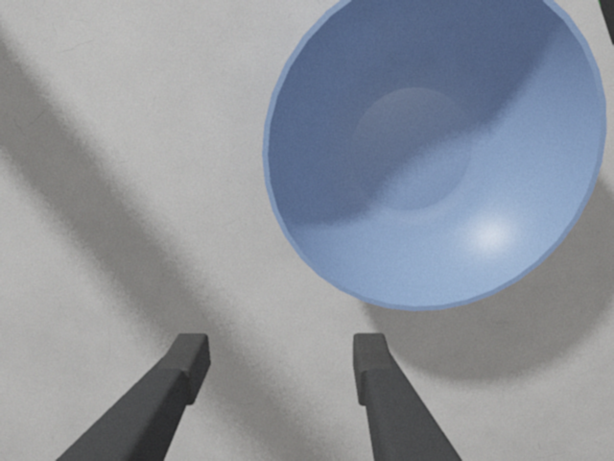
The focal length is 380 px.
The forward offset of pixel column 137, row 62 from the gripper's fingertips along the tool axis is 0.145 metres.
To point right at the bowl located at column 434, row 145, the image-frame shift for the gripper is up.
To line the gripper up with pixel column 137, row 62, it should move 0.097 metres left and 0.098 metres up.
